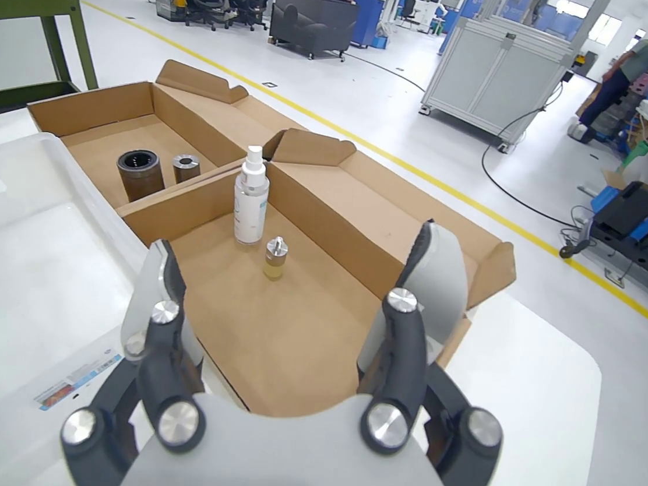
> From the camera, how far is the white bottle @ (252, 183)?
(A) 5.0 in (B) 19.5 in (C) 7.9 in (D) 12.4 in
D
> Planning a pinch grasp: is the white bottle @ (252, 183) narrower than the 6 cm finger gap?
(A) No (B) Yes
B
